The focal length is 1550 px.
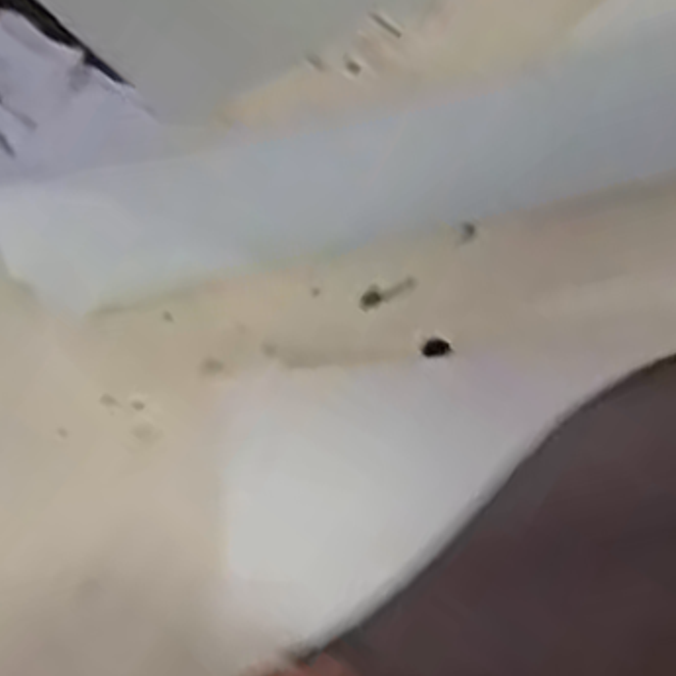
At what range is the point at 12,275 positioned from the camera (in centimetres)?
70.2

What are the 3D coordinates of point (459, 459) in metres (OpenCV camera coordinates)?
(0.053, 0.053, 0.682)

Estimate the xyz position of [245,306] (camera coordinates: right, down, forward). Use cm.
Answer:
(-4.3, -1.5, 72.5)

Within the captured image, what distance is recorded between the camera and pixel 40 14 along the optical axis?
199.9 centimetres

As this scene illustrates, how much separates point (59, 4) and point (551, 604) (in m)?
1.534

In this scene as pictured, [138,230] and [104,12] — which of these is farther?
[104,12]

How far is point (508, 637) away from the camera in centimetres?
60.6

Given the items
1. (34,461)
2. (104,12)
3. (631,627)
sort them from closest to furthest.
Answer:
(631,627) < (34,461) < (104,12)

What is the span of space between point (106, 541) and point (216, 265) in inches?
6.10

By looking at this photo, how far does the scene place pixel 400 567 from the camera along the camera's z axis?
0.662m

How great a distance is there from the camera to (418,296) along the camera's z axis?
0.737m

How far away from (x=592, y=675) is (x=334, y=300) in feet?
0.723

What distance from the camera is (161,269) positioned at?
0.718 m

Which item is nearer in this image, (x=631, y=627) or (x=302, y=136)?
(x=631, y=627)

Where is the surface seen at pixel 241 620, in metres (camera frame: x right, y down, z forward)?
(-0.039, 0.115, 0.630)

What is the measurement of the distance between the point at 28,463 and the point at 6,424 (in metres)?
0.022

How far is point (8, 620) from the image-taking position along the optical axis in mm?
619

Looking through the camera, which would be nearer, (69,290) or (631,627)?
(631,627)

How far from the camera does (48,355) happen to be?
70.0 cm

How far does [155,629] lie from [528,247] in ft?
0.888

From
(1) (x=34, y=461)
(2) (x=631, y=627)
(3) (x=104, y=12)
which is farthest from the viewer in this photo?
(3) (x=104, y=12)

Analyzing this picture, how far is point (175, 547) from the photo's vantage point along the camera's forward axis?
2.073 ft

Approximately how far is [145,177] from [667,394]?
26.0 cm
